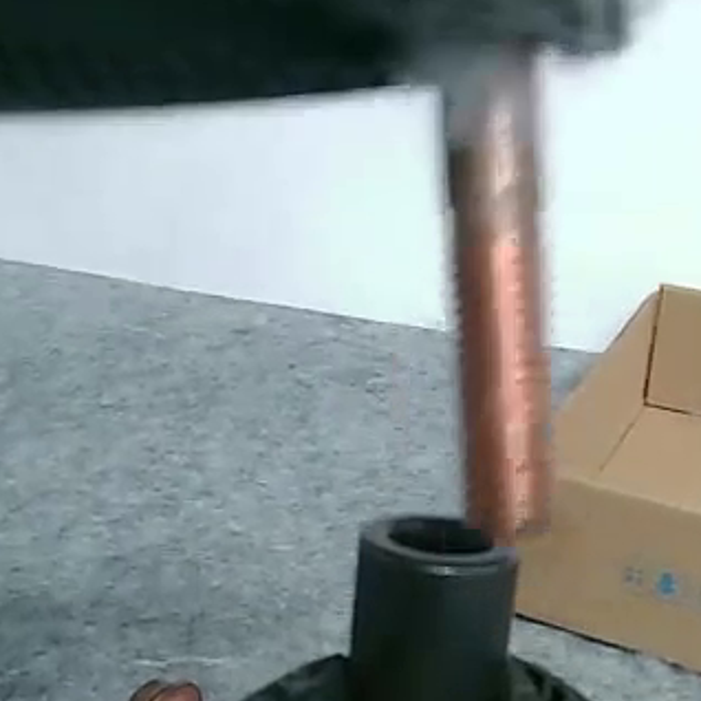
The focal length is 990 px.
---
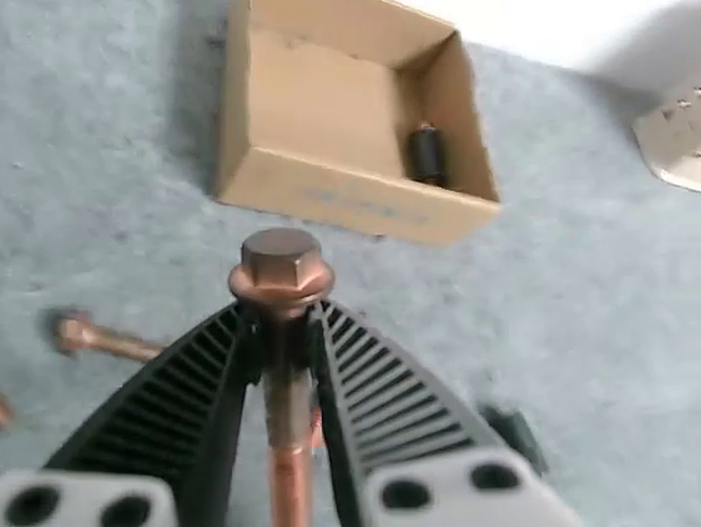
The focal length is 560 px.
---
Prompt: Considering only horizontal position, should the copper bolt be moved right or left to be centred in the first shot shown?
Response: Left.

